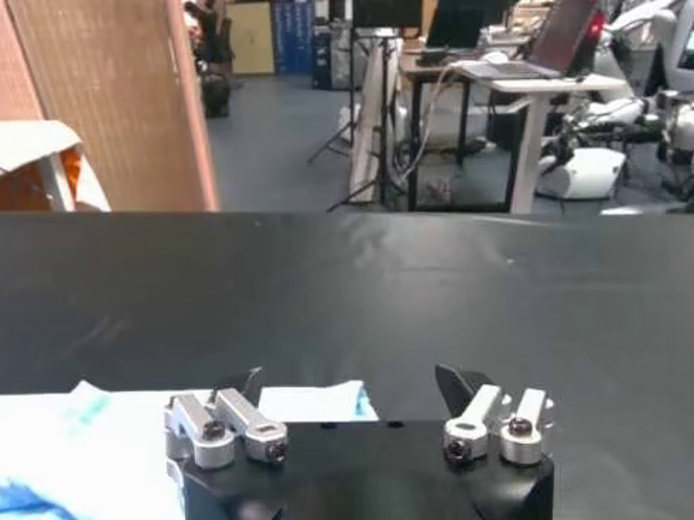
camera-to-spot at <525, 184> distance (centimeters): 166
foreground pick, the spot at <308, 125> vs the spot at <249, 153>: spot at <249, 153>
excess range of the spot at <413, 202> relative to the spot at <50, 324> (centimeters): 199
the spot at <324, 89> to the spot at <395, 44> depth separation (centimeters): 382
distance the spot at <308, 125> to the spot at <50, 324> (centimeters): 434
